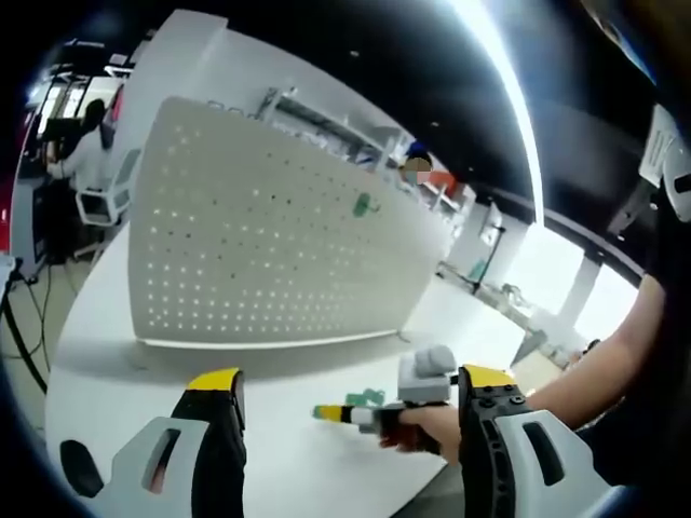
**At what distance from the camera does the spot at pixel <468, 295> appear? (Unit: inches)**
71.4 in.

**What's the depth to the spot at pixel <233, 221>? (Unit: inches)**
11.0 in.

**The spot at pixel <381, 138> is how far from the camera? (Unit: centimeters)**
279.7 cm.

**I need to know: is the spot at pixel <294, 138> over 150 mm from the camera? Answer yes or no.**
Yes.

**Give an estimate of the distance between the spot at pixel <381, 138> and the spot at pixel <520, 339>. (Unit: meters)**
2.849 m.

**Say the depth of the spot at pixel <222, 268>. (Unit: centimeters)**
29.8 cm.

